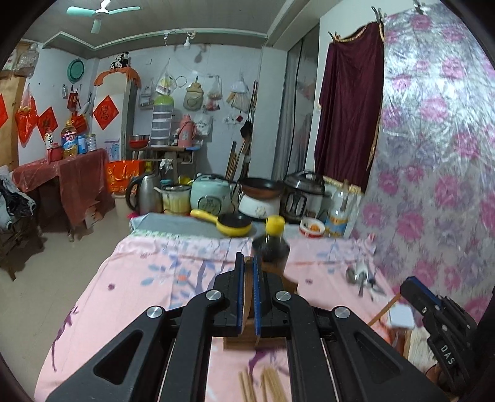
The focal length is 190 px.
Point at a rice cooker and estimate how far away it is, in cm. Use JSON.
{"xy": [303, 193], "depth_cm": 97.0}
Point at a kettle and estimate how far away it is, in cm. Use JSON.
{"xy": [148, 200], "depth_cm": 91.0}
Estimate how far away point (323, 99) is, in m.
0.999
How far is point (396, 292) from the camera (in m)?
0.510
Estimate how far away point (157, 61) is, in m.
1.747
